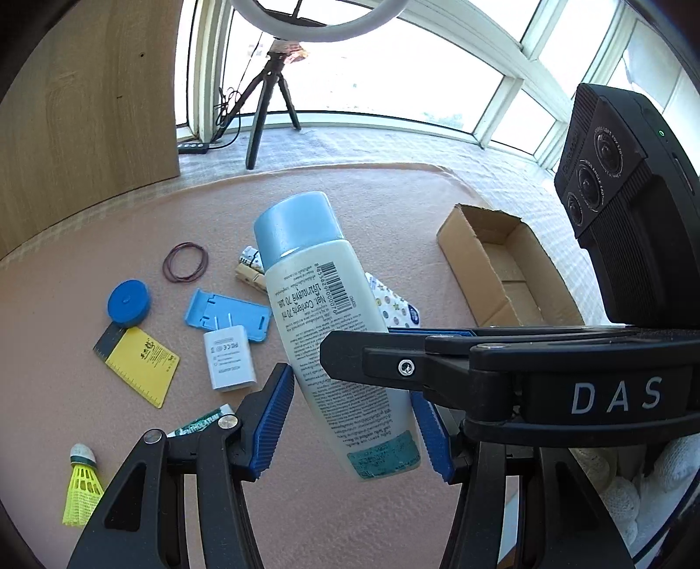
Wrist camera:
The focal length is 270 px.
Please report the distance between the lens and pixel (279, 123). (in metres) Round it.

0.46

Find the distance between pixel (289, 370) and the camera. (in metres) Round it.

0.11

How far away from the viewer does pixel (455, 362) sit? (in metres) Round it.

0.06

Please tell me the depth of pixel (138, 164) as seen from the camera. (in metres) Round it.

0.26

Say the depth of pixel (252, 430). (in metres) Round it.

0.07

